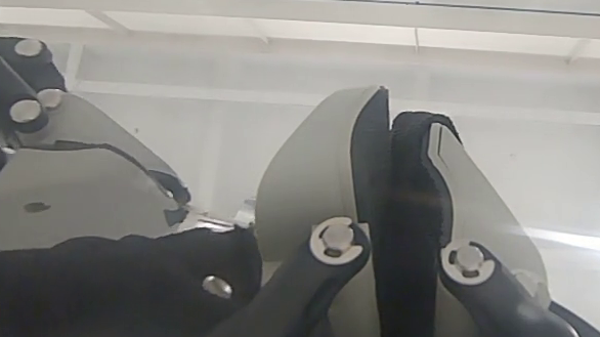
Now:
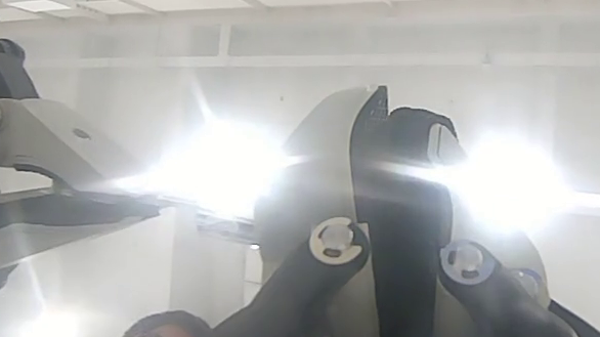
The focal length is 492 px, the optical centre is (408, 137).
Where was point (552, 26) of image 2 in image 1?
[423, 76]
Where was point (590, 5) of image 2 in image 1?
[458, 59]
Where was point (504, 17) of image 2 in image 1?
[378, 64]
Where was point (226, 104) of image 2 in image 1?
hidden
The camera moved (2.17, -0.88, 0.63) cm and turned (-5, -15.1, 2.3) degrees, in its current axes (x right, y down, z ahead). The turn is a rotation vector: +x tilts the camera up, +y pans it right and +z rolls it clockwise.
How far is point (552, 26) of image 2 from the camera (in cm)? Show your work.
Match in image 1: (423, 76)
Lens distortion: small
With the camera's turn undone = (423, 76) rotated by (5, 15.1, -2.3) degrees = (555, 25)
Shift in x = 555 - 552 = 3 px, too small to triangulate
Depth ≈ 515.3 cm
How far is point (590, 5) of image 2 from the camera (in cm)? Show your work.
Match in image 1: (458, 59)
Lens distortion: small
With the camera's turn undone = (458, 59) rotated by (5, 15.1, -2.3) degrees = (594, 3)
Shift in x = 594 - 590 = 4 px, too small to triangulate
Depth ≈ 496.2 cm
